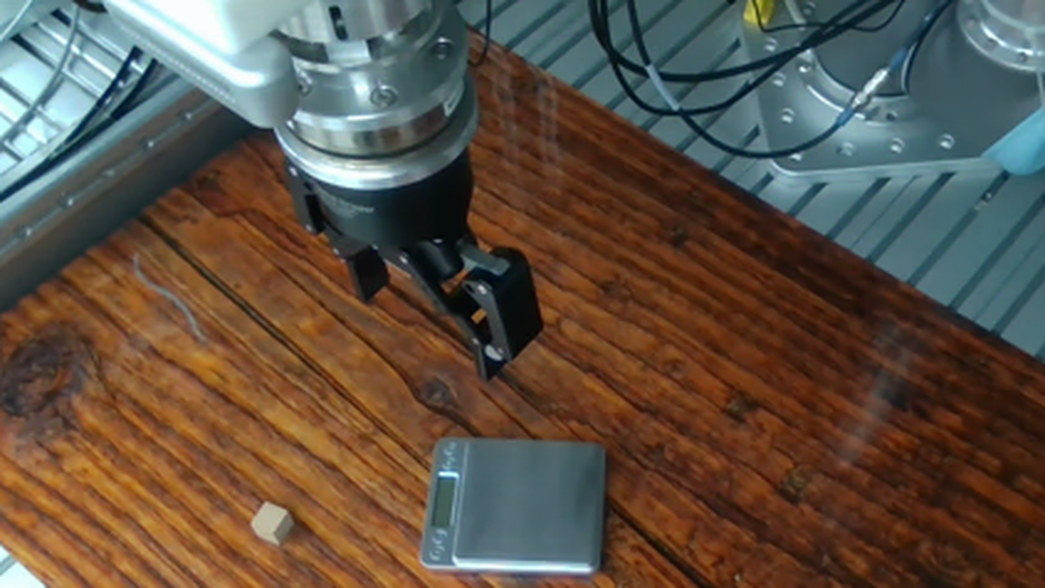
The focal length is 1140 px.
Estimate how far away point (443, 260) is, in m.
0.551
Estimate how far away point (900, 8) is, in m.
0.907
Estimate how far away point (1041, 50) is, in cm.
81.9
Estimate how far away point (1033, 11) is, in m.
0.792
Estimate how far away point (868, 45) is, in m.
0.943
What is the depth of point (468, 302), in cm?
58.0
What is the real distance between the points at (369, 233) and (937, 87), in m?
0.556
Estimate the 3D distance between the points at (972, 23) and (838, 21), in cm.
14.3
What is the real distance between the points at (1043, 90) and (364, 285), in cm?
52.2
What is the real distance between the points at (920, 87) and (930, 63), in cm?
2.5
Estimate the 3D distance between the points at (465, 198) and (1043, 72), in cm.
49.6
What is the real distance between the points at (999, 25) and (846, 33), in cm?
16.6
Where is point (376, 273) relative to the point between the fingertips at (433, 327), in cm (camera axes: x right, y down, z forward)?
-3.3, -3.1, 0.3
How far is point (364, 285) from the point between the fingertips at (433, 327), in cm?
4.6
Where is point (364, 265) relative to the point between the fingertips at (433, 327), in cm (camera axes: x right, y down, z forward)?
-3.7, -3.4, -1.0
